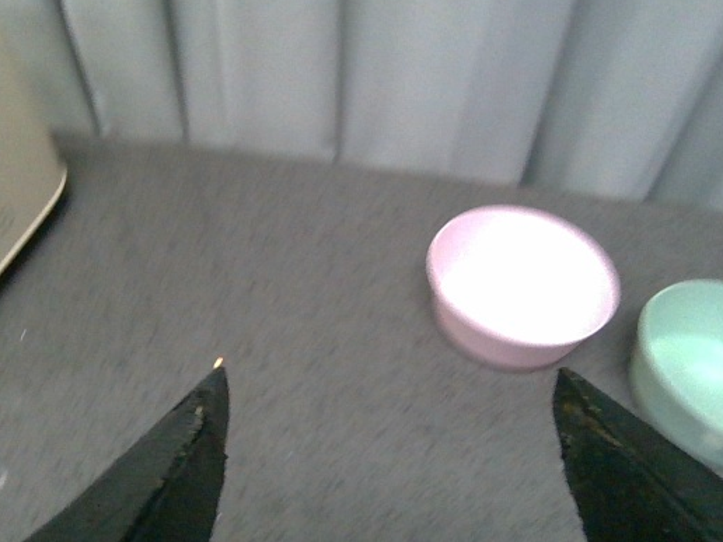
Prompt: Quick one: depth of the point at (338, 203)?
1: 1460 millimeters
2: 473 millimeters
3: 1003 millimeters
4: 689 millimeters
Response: 2

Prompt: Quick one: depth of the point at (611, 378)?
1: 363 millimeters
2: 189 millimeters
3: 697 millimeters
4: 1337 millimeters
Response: 1

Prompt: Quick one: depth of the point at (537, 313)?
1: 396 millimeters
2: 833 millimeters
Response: 1

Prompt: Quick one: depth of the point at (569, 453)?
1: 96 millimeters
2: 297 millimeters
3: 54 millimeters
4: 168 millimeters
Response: 1

